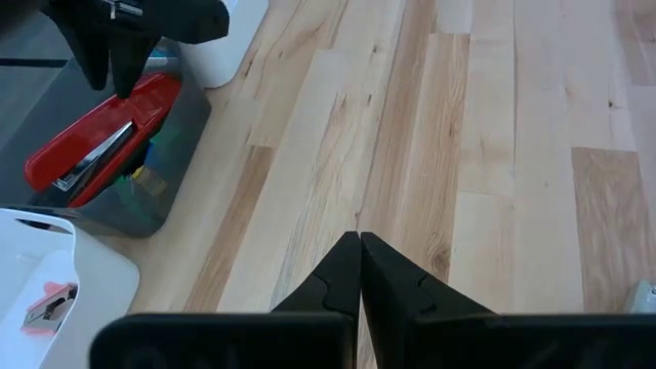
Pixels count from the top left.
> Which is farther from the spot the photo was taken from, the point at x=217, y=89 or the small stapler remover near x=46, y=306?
the point at x=217, y=89
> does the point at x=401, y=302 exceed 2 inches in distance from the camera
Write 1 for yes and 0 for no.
1
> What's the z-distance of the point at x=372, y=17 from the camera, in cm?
roughly 41.4 centimeters
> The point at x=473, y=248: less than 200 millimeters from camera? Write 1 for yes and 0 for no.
0
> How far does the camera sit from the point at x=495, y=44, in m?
roughly 0.352 meters
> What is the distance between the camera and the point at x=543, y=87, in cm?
roughly 31.3 centimeters
